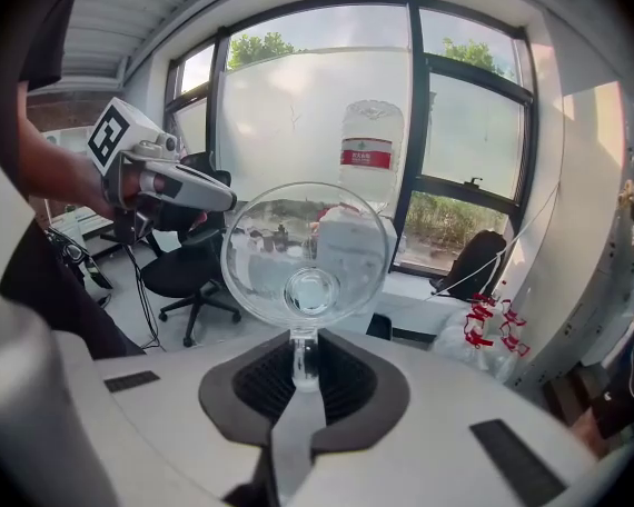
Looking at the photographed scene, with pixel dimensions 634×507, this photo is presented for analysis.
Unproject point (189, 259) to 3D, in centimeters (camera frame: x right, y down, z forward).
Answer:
(-82.8, 5.0, 93.4)

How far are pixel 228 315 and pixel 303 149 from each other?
55.14 inches

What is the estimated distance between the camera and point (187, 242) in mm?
676

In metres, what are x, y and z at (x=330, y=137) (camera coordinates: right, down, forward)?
(0.104, -0.835, 1.044)

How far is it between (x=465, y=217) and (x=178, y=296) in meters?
1.990

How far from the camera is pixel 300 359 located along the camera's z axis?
9.7cm

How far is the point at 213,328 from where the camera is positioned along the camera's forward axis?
1.044m

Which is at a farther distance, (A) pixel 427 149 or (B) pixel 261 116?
(B) pixel 261 116

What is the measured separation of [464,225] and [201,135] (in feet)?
8.816

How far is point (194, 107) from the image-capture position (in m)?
1.246

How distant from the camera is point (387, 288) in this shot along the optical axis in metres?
1.055

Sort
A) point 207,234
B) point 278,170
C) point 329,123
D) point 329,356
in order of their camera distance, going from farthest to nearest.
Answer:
1. point 278,170
2. point 329,123
3. point 207,234
4. point 329,356

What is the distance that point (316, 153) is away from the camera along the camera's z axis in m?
1.123

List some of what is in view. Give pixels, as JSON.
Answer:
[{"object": "clear plastic cup", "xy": [307, 257]}]

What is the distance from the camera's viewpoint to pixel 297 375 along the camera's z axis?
95 millimetres

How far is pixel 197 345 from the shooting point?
0.893m

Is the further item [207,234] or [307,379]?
[207,234]

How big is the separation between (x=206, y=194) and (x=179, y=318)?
55.66 inches
